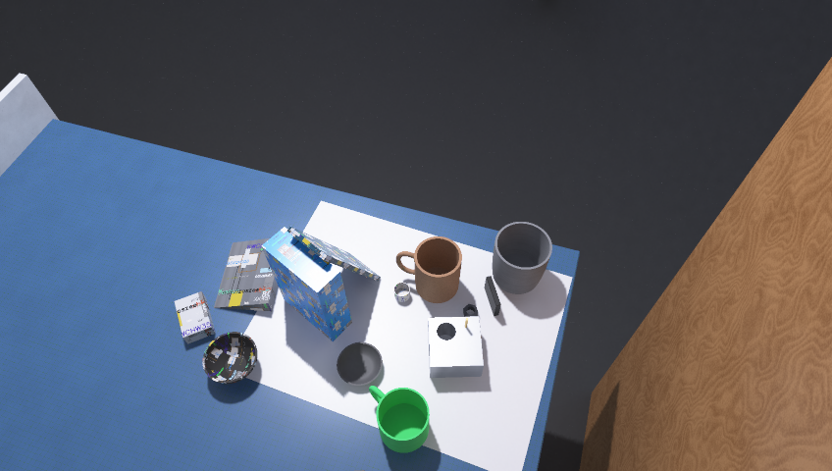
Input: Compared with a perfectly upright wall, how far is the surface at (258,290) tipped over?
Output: 73 degrees
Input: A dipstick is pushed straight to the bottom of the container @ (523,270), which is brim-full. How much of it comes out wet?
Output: 10.1 cm
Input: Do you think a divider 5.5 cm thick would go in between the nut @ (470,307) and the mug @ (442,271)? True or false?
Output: False
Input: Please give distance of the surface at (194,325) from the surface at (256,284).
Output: 13.4 cm
